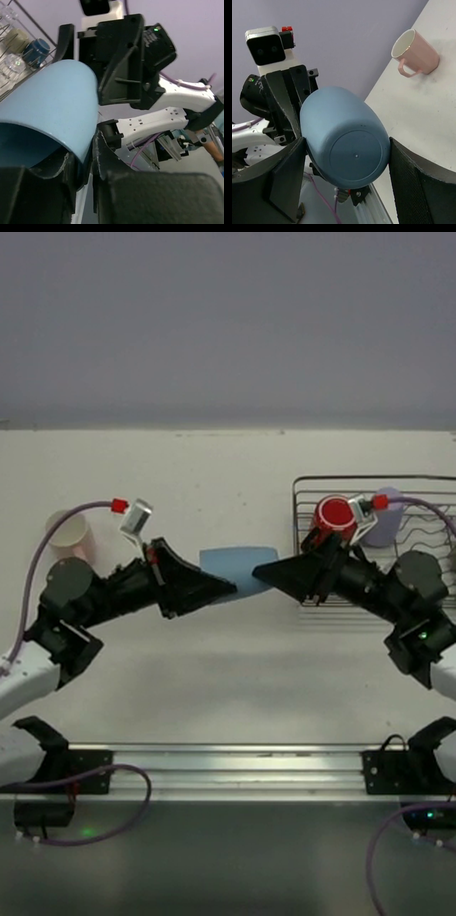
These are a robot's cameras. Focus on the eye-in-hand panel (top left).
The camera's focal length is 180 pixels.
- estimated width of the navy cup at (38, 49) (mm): 90
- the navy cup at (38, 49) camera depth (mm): 559
